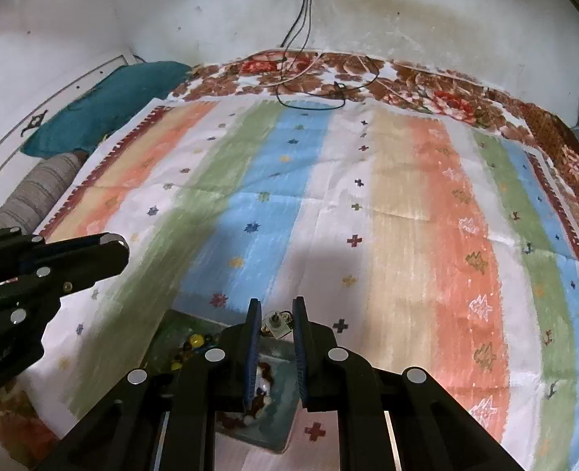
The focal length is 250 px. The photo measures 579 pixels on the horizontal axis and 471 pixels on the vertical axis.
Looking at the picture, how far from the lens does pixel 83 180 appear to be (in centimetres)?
49.0

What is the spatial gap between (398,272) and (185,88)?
2.943 feet

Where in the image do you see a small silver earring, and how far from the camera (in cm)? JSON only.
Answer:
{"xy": [276, 323], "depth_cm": 11.2}

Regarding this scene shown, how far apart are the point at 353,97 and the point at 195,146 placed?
17.15 inches

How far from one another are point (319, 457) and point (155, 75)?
43.16 inches

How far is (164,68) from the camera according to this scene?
2.403 feet

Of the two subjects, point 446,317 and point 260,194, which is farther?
point 260,194

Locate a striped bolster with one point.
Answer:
(38,196)

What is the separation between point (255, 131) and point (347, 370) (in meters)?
0.525

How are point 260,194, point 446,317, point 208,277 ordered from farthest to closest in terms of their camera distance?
point 260,194 > point 208,277 > point 446,317

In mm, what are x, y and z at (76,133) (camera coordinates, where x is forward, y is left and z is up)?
(513, 634, 317)

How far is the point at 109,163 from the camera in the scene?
51.9cm

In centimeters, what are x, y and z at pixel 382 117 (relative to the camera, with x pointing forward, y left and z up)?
(52.9, -22.3, 28.2)

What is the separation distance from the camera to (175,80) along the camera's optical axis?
763mm

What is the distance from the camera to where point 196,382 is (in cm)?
6.0

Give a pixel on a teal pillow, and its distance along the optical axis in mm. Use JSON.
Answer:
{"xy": [108, 101], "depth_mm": 588}

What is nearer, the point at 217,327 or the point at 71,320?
the point at 217,327

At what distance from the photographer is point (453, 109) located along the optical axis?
56.2cm

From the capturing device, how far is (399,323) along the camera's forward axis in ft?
0.794

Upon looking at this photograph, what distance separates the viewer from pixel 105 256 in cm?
9.6

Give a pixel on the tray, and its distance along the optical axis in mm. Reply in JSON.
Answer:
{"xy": [277, 431], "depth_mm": 181}
